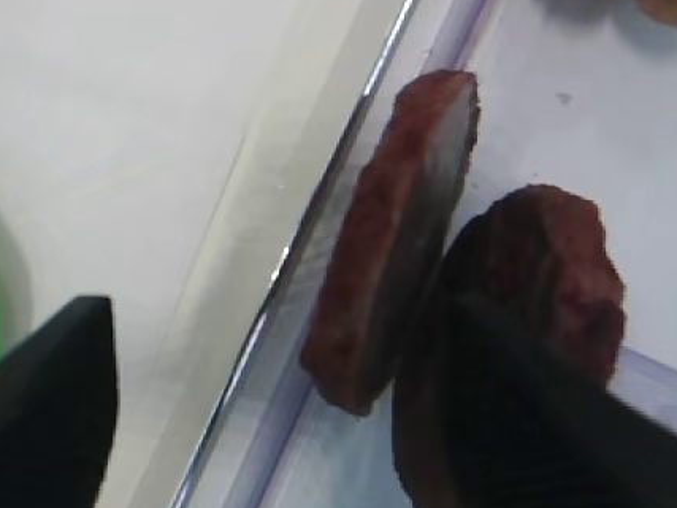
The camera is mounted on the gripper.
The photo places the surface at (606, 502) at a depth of 7.2 centimeters.
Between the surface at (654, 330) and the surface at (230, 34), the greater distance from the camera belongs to the surface at (654, 330).
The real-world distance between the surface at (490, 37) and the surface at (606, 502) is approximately 20.5 centimeters.
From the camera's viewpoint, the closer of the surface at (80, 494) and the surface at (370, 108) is the surface at (80, 494).
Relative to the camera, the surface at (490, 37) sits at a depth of 25.3 centimeters.
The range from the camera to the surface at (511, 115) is 25.7 centimeters.
